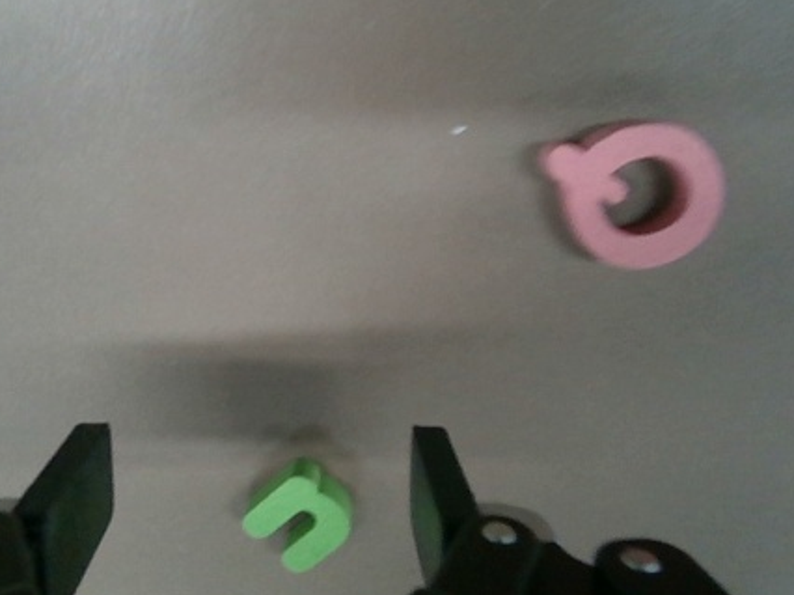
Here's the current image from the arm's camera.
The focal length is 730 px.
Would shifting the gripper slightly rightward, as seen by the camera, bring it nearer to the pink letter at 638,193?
yes
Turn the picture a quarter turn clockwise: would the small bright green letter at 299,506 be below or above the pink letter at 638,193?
above
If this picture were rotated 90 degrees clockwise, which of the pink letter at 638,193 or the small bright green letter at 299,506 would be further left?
the small bright green letter
